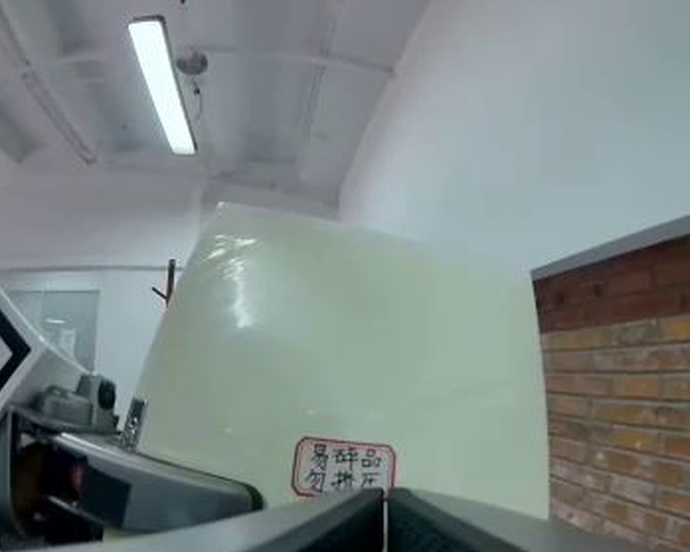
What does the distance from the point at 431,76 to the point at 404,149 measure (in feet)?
1.330

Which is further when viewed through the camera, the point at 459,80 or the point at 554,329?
the point at 459,80

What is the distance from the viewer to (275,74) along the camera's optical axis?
2127 mm

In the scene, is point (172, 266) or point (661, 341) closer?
point (661, 341)

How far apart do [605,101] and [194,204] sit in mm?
3549

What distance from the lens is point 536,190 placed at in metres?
0.646

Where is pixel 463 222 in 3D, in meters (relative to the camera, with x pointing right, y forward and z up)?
(0.395, 0.965, 0.191)

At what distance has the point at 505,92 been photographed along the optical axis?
2.596ft

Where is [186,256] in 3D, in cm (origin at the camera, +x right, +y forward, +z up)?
(-166.9, 305.4, 25.0)

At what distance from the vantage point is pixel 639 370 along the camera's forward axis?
42.2 cm

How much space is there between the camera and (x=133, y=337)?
2.698m

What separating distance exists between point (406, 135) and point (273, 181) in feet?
7.071

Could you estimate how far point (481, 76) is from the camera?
923 millimetres

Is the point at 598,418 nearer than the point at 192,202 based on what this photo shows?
Yes

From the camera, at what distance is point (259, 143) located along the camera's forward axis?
289.8 centimetres

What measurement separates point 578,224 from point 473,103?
2.209 ft

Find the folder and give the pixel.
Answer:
(354, 370)

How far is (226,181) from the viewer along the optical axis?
3.391m
